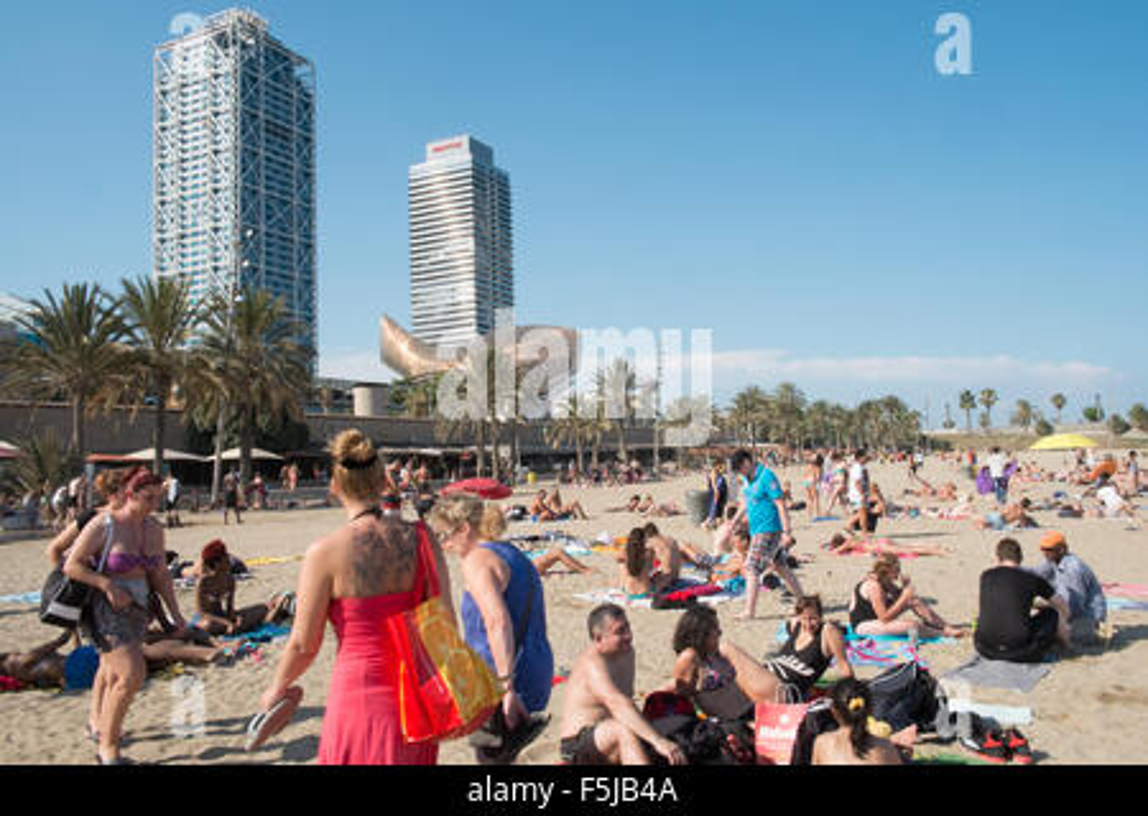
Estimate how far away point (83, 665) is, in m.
5.613
